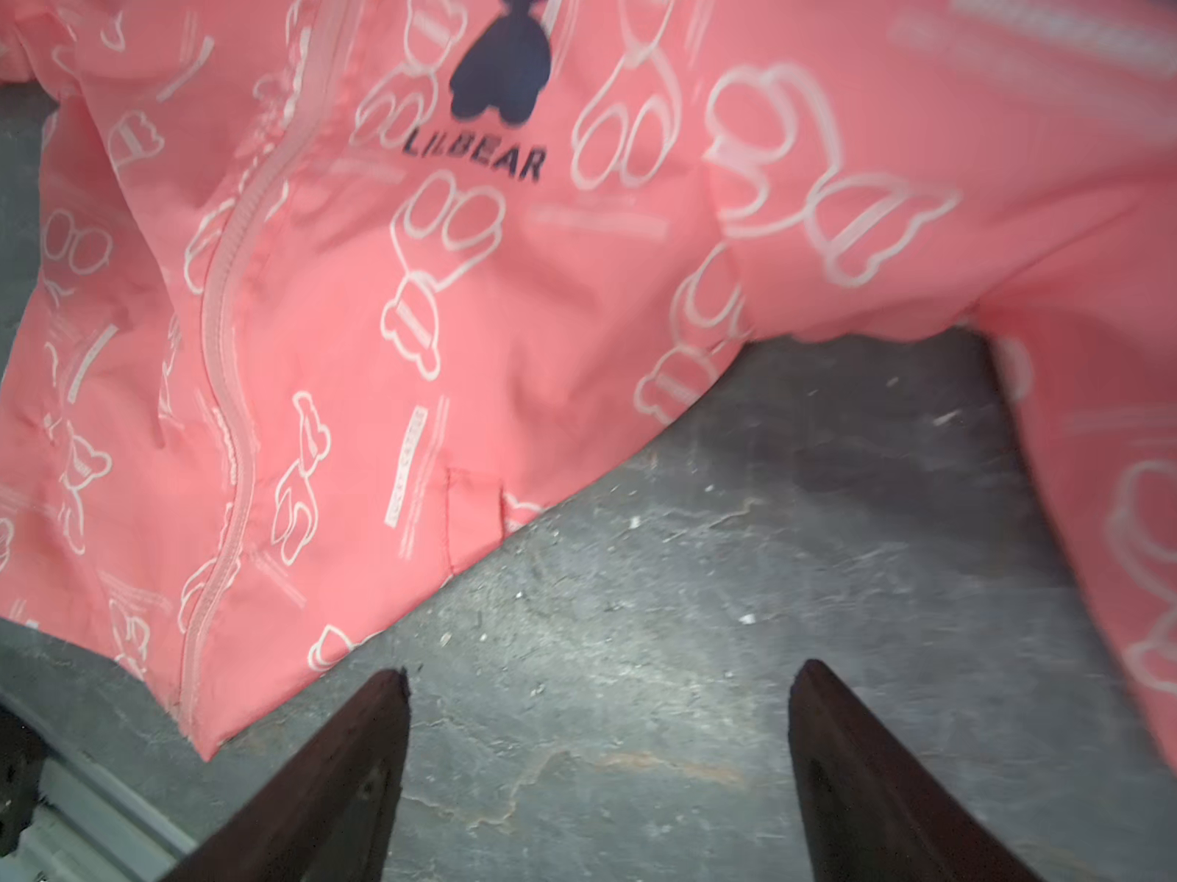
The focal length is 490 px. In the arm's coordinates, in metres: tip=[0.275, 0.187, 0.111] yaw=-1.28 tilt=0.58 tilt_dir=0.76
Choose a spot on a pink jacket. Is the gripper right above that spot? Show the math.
Pink jacket: at (424, 237)
Where the gripper would land: (669, 582)
Error right in the image ≈ -0.080 m
Error up in the image ≈ 0.117 m
Image right, in the arm's axes = (cos(yaw), sin(yaw)) = (cos(-1.28), sin(-1.28)) = (0.287, -0.958)
Image up, in the arm's axes = (-sin(yaw), cos(yaw)) = (0.958, 0.287)
Move = error right × image right + error up × image up = -0.080 × (0.287, -0.958) + 0.117 × (0.958, 0.287) = (0.089, 0.110) m
New position = tip + move = (0.275, 0.187) + (0.089, 0.110) = (0.364, 0.297) m
Distance to move = √(0.089² + 0.110²) = 0.141 m
Lined up (within 0.02 m)? 0.141 ≥ 0.02, so no
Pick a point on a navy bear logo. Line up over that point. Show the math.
Navy bear logo: at (502, 71)
Where the gripper would land: (669, 582)
Error right in the image ≈ -0.058 m
Error up in the image ≈ 0.178 m
Image right, in the arm's axes = (cos(yaw), sin(yaw)) = (cos(-1.28), sin(-1.28)) = (0.287, -0.958)
Image up, in the arm's axes = (-sin(yaw), cos(yaw)) = (0.958, 0.287)
Move = error right × image right + error up × image up = -0.058 × (0.287, -0.958) + 0.178 × (0.958, 0.287) = (0.154, 0.107) m
New position = tip + move = (0.275, 0.187) + (0.154, 0.107) = (0.429, 0.294) m
Distance to move = √(0.154² + 0.107²) = 0.188 m
Lined up already (within 0.02 m)? 0.188 ≥ 0.02, so no
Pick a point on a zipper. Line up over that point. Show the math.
Zipper: at (331, 38)
Where the gripper would land: (669, 582)
Error right in the image ≈ -0.152 m
Error up in the image ≈ 0.222 m
Image right, in the arm's axes = (cos(yaw), sin(yaw)) = (cos(-1.28), sin(-1.28)) = (0.287, -0.958)
Image up, in the arm's axes = (-sin(yaw), cos(yaw)) = (0.958, 0.287)
Move = error right × image right + error up × image up = -0.152 × (0.287, -0.958) + 0.222 × (0.958, 0.287) = (0.169, 0.209) m
New position = tip + move = (0.275, 0.187) + (0.169, 0.209) = (0.444, 0.396) m
Distance to move = √(0.169² + 0.209²) = 0.269 m
Lined up already (within 0.02 m)? 0.269 ≥ 0.02, so no
